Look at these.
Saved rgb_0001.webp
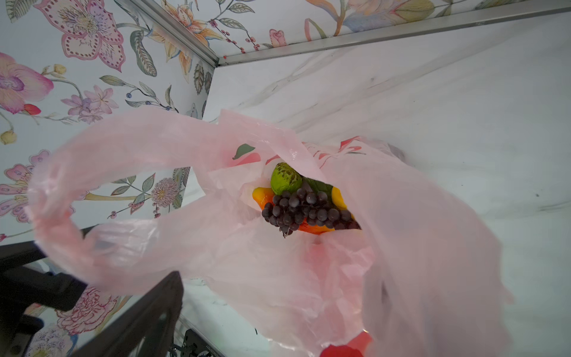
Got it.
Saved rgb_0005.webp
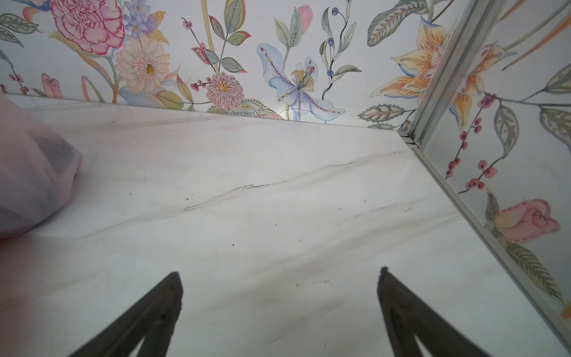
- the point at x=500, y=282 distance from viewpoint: 20.0 cm
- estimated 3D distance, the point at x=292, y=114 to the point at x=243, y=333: 43.1 cm
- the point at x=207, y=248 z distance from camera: 21.2 cm
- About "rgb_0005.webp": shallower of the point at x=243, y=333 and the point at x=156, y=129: The point at x=243, y=333
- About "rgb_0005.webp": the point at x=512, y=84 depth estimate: 29.5 cm
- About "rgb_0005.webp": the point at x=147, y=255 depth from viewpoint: 20.1 cm
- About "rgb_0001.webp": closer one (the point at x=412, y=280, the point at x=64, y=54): The point at x=412, y=280
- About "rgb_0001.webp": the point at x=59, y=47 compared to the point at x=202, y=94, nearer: The point at x=59, y=47
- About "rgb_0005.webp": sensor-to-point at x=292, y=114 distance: 50.1 cm
